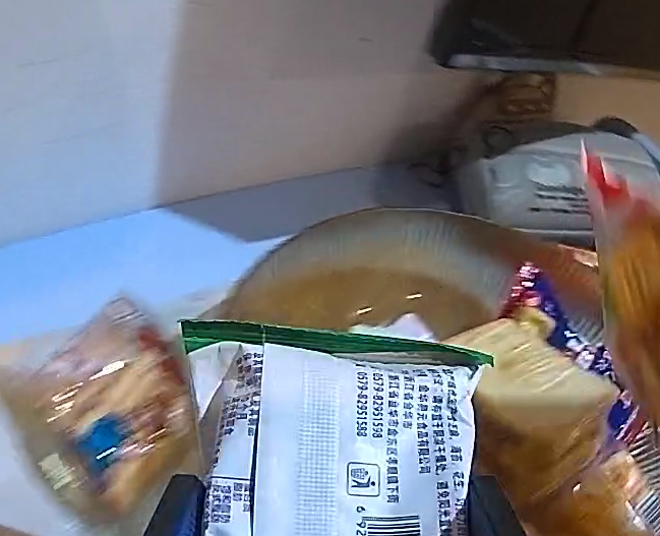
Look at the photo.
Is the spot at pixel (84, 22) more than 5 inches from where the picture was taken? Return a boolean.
true
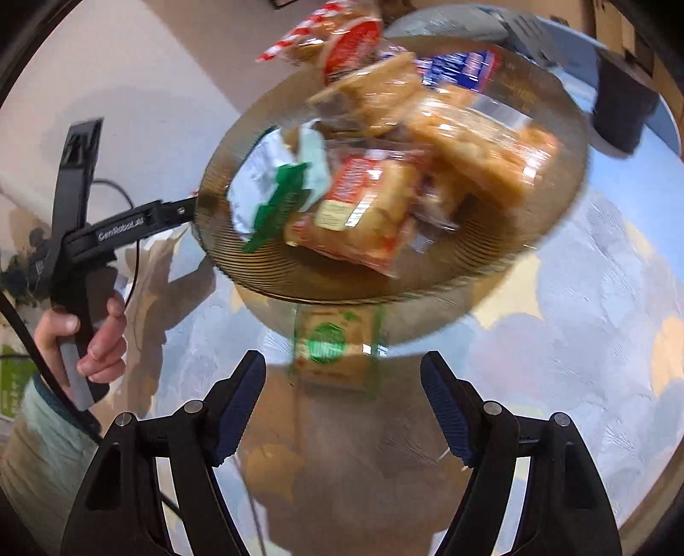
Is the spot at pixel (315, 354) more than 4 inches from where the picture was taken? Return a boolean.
true
